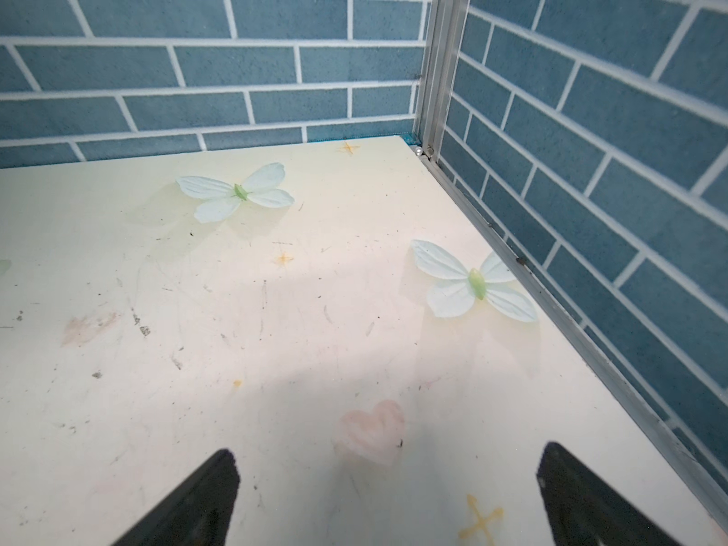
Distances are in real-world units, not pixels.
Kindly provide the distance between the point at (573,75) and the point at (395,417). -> 29.5 centimetres.
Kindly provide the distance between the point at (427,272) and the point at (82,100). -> 38.3 centimetres.
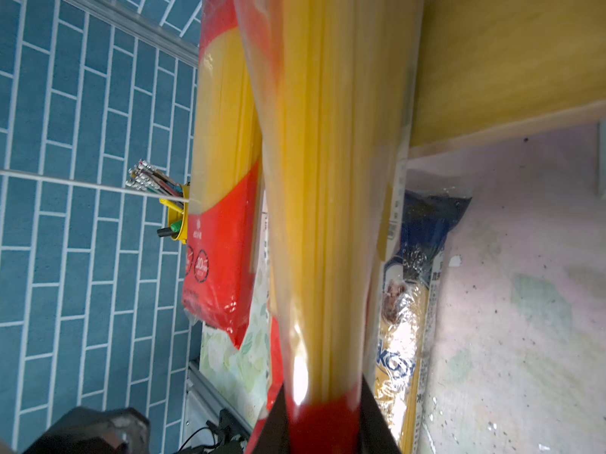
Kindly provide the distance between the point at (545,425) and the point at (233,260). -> 24.9 centimetres.
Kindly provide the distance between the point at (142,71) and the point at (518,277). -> 75.7 centimetres.
